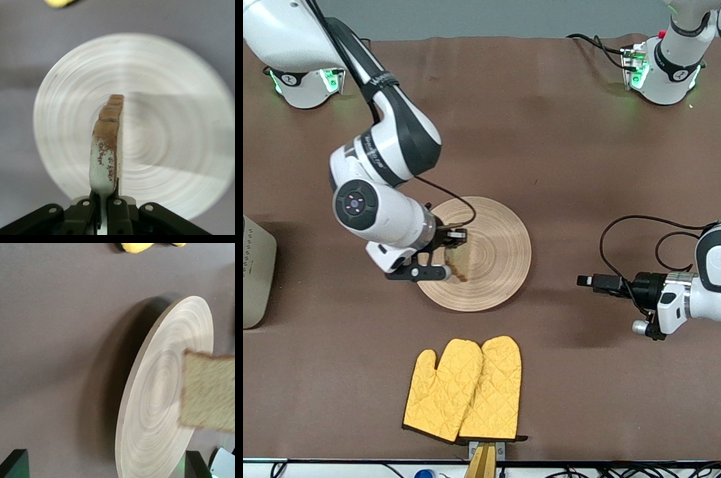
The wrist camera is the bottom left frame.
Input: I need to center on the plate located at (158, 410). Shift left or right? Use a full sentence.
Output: Horizontally, the plate located at (158, 410) is offset from the gripper to the right.
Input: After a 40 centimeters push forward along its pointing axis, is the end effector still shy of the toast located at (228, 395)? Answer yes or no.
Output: No
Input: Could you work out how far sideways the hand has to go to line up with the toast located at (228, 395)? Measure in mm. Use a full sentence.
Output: To line the gripper up with the toast located at (228, 395), it needs to move 156 millimeters to the right.
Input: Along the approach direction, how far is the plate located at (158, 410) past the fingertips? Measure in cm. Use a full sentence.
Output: Only counting the approach direction, the plate located at (158, 410) is forward of the fingertip plane by 28 centimeters.
